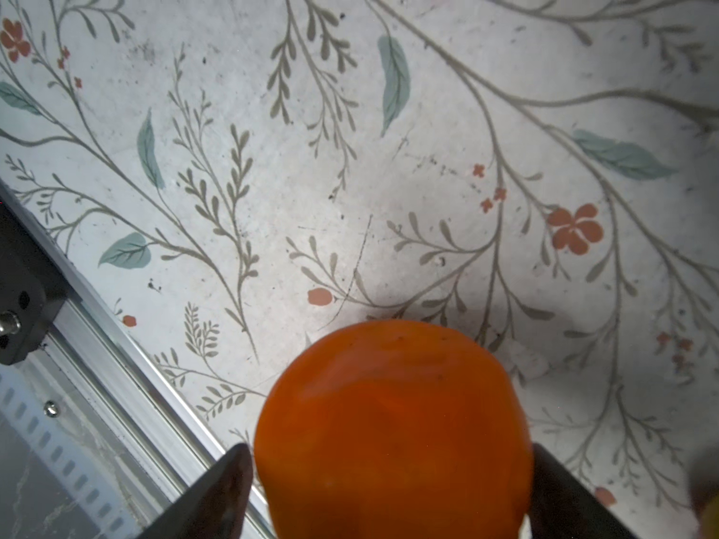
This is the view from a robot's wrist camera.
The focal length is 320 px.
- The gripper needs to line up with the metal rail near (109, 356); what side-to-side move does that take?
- Left by 6 inches.
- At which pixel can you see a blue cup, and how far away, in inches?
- Blue cup not found.
